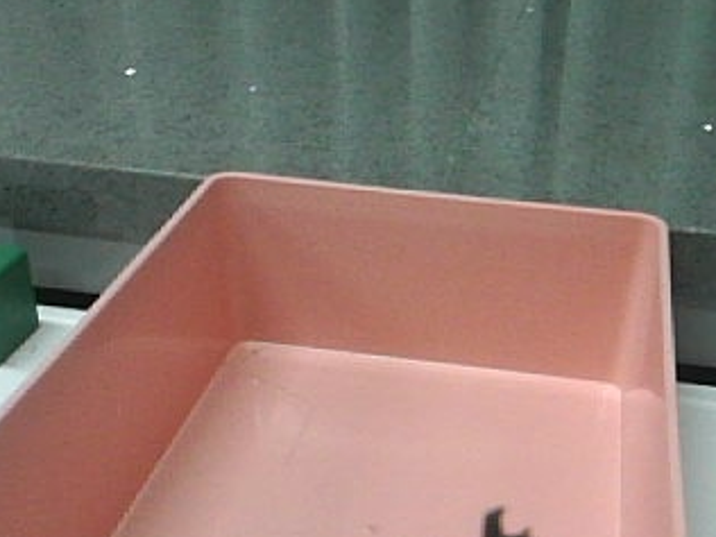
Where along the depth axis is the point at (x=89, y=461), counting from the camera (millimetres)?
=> The camera is separated from the point at (x=89, y=461) by 462 millimetres.
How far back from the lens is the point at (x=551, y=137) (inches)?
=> The point at (x=551, y=137) lies at roughly 26.9 inches from the camera.
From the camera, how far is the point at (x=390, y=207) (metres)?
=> From the lens, the point at (x=390, y=207) is about 0.575 metres away.
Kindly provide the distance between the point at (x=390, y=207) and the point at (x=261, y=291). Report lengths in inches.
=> The point at (x=390, y=207) and the point at (x=261, y=291) sit about 3.6 inches from each other.
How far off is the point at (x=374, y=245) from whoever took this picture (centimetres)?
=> The camera is separated from the point at (x=374, y=245) by 58.6 centimetres.
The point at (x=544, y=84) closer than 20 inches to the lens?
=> No
